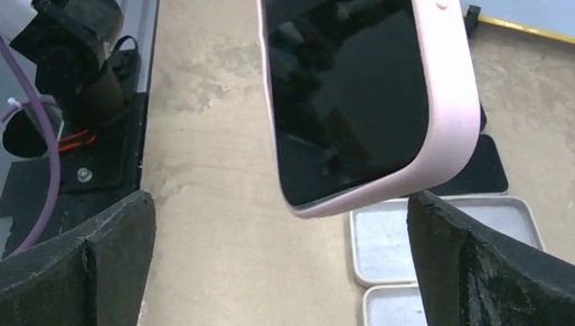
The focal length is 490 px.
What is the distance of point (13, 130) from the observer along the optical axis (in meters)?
0.501

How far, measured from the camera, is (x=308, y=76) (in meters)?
0.126

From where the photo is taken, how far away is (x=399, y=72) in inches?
3.78

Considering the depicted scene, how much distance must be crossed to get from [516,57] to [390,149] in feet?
1.642

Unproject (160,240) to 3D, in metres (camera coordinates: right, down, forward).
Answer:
(-0.110, 0.067, 0.423)

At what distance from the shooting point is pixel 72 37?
394 millimetres

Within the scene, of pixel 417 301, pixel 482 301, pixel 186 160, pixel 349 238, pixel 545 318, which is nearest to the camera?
pixel 545 318

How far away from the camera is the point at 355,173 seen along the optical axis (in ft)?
0.356

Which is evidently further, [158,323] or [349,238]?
[349,238]

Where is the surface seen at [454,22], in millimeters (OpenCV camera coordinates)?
(32, -27, 91)

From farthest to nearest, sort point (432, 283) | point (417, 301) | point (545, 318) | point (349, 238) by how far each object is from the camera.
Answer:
point (349, 238)
point (417, 301)
point (432, 283)
point (545, 318)

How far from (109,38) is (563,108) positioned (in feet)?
1.440

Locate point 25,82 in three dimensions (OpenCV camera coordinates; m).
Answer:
(-0.217, -0.067, 0.398)

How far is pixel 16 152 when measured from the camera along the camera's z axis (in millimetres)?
485

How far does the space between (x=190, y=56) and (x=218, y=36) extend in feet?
0.153

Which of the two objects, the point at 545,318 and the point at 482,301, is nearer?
the point at 545,318

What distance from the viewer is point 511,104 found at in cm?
48.7

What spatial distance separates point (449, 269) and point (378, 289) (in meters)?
0.274

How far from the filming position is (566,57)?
1.714 ft

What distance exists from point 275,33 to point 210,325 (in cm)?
28.7

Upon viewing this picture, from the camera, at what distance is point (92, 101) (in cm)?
46.0

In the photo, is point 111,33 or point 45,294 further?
point 111,33

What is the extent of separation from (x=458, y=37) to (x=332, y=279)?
32.0 centimetres
